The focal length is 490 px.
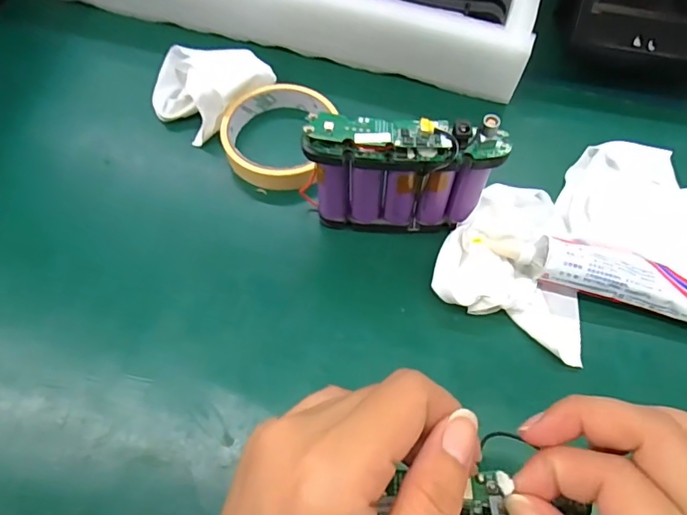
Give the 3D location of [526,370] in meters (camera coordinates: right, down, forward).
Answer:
(0.114, 0.070, 0.299)

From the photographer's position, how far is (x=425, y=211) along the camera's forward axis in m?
0.329

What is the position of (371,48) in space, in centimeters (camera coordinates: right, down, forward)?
(2.3, -17.1, 40.3)

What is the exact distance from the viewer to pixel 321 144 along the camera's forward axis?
0.919 ft

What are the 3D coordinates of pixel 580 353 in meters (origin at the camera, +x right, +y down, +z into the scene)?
(0.150, 0.061, 0.302)

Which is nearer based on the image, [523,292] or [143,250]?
[523,292]

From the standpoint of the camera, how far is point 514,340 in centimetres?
31.0

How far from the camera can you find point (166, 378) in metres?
0.305

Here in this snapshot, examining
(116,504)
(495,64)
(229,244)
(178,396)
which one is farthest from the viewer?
(495,64)

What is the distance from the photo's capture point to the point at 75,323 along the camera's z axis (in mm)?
326

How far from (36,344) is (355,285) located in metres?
0.199

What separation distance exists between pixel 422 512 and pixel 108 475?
8.09 inches

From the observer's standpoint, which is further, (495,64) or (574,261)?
(495,64)

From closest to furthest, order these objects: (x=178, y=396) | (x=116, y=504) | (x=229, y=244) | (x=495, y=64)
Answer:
(x=116, y=504), (x=178, y=396), (x=229, y=244), (x=495, y=64)

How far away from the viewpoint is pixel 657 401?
0.289 metres

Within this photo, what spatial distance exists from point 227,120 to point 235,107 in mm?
12

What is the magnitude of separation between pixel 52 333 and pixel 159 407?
0.088 meters

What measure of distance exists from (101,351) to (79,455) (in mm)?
59

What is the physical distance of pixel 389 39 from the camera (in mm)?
396

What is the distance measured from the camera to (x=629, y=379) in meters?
0.296

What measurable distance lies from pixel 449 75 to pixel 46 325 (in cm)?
34.4

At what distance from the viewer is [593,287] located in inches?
11.99
